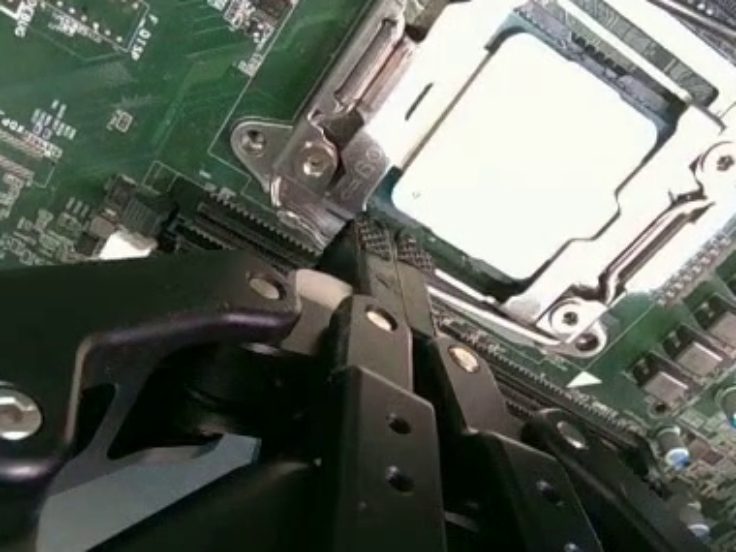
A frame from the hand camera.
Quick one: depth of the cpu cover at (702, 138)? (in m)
0.158 metres.

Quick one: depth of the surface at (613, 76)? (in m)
0.154 metres.

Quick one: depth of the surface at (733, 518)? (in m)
0.224 metres.

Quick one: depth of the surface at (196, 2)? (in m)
0.147 metres.

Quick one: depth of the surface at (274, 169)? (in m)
0.162 metres.

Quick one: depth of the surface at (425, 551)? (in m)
0.073 metres.

